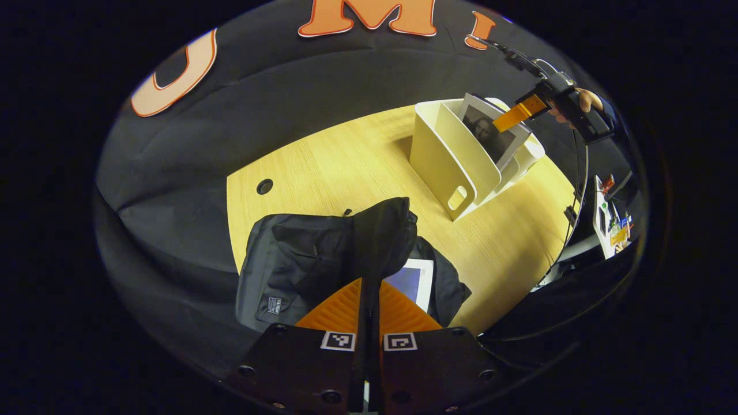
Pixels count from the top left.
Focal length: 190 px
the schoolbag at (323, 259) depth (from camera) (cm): 31.8
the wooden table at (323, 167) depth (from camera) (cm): 49.0
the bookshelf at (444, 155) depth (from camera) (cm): 31.6
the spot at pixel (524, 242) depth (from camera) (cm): 35.5
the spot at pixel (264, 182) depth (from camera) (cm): 48.5
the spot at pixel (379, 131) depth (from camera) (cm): 54.9
